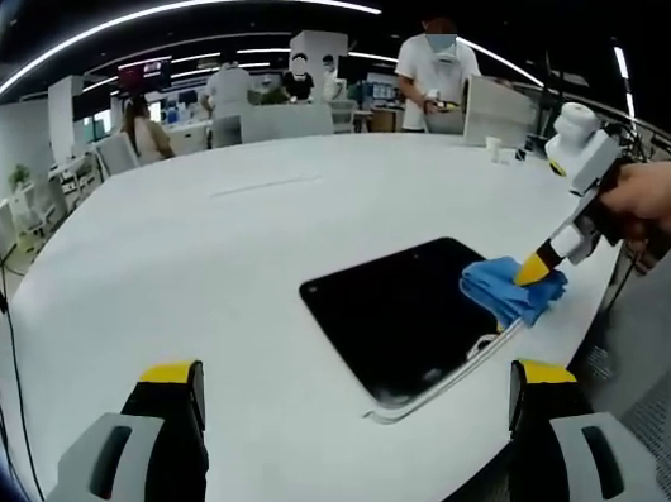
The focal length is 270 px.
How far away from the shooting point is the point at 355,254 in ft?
1.137

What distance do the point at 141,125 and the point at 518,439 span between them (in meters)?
2.202

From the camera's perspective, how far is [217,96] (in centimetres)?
202.9

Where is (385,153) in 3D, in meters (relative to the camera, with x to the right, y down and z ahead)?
(0.176, -0.352, 0.908)

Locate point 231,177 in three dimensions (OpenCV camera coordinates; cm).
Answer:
(-28.5, -19.8, 67.0)

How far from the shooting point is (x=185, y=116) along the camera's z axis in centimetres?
428.8

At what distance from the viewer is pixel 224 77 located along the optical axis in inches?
77.47

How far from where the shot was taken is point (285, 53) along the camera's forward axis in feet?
15.255

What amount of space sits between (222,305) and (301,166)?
551 mm

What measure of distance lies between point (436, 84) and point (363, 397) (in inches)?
71.59

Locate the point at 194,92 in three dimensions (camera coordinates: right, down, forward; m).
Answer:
(-3.116, -3.406, 4.466)

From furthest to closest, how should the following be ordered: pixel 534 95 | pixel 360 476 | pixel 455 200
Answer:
pixel 534 95 → pixel 455 200 → pixel 360 476

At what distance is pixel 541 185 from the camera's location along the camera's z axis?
28.00 inches

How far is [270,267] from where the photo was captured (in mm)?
325

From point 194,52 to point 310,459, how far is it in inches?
260.01

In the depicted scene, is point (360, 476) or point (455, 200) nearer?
point (360, 476)

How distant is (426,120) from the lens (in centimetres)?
159.1

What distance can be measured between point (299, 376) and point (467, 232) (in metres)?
0.344

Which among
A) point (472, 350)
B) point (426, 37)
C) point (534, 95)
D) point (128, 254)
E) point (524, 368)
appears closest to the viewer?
point (524, 368)

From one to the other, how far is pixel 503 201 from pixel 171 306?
67.1 cm

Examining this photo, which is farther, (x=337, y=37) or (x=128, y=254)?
(x=337, y=37)

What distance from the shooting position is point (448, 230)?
402 millimetres

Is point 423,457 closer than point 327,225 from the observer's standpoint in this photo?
Yes
